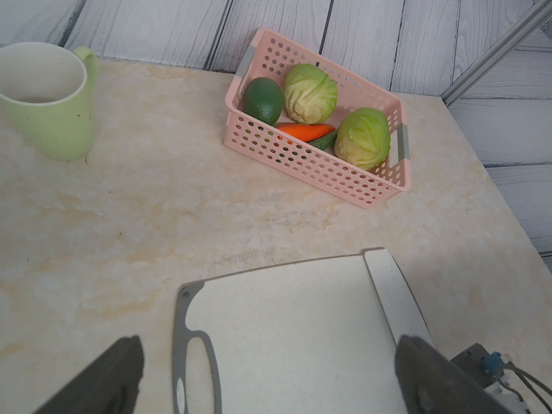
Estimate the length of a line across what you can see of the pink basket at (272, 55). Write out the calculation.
Actual span ≈ 20.5 cm
Opposite edges: (300, 179), (349, 71)
Span in the image = √((349 - 300)² + (179 - 71)²) = 119 px
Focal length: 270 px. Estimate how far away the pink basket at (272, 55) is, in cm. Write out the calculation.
Distance from the camera = focal length × actual span / span in the image = 270 × 20.5 / 119 = 46.5 cm
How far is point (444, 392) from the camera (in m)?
0.07
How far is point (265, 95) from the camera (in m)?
0.41
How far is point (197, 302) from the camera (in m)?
0.30
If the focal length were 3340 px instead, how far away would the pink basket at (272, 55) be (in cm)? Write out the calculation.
Distance from the camera = focal length × actual span / span in the image = 3340 × 20.5 / 119 = 575.4 cm
